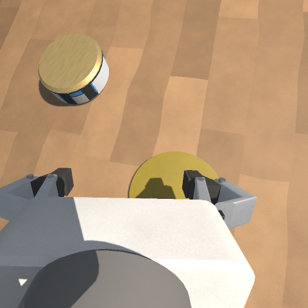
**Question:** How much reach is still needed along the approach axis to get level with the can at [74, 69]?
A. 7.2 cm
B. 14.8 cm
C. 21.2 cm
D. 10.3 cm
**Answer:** D. 10.3 cm

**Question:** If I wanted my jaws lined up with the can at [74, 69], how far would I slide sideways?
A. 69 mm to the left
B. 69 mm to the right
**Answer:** A. 69 mm to the left

